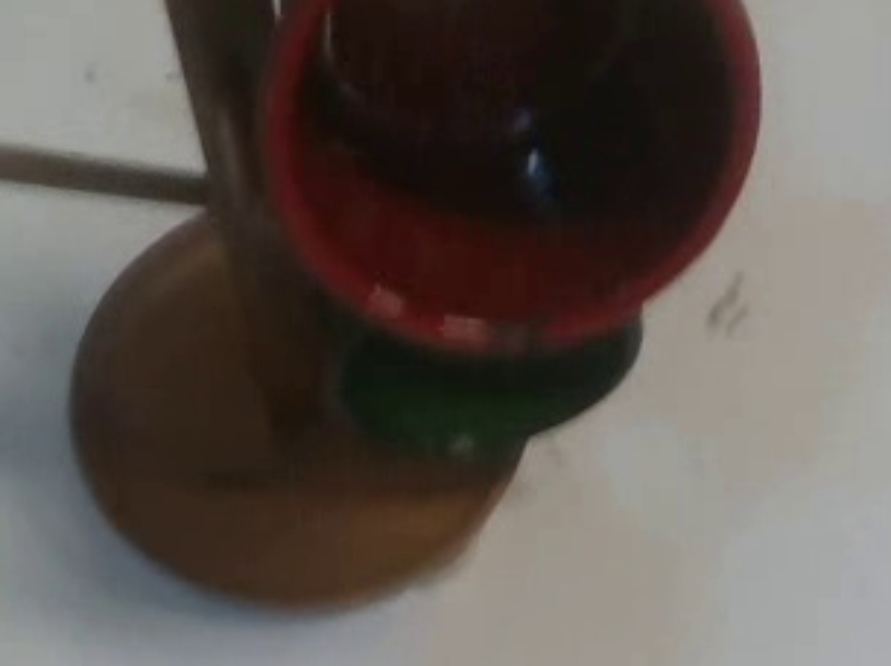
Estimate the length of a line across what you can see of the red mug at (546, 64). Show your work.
True span: about 9.5 cm
Opposite edges: (269, 69), (753, 61)
Span in the image = sqrt((753 - 269)^2 + (69 - 61)^2) = 484 px
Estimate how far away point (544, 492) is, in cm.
58.0
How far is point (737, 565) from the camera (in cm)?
57.0
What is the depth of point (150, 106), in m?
0.638
